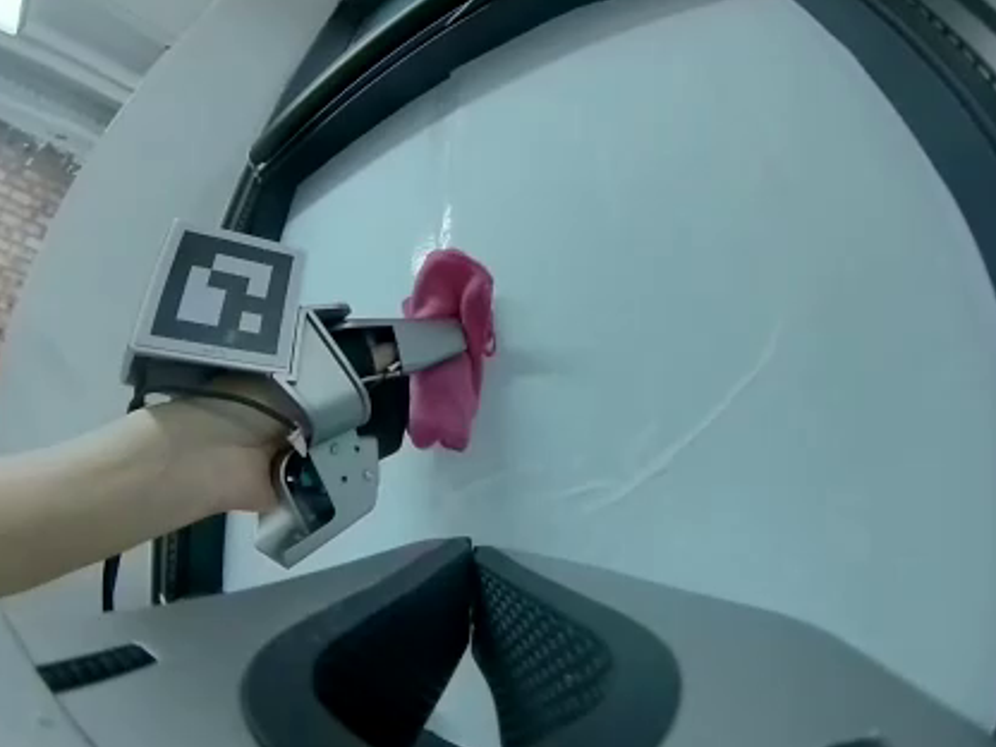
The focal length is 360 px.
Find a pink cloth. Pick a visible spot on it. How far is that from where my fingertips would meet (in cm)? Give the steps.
Where the fingertips would meet: at (450, 533), depth ≈ 10.7 cm
Pink cloth: at (451, 288), depth ≈ 24.7 cm
Ahead = object depth − fingertip depth = 24.7 − 10.7 = 14.0 cm
Right of the fingertips ≈ -0.8 cm
Down from the fingertips ≈ -10.6 cm
Total distance = √(ahead² + right² + down²) = √(14.0² + (-0.8)² + (-10.6)²) = 17.6 cm
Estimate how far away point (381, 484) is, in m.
0.300
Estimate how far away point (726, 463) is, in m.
0.166
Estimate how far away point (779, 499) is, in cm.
14.6
